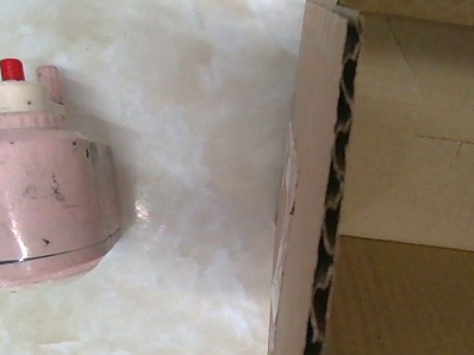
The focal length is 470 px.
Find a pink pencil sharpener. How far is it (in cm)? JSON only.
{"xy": [33, 182], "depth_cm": 18.1}
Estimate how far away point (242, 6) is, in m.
0.271
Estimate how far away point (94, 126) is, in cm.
26.4
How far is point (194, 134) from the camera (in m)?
0.275
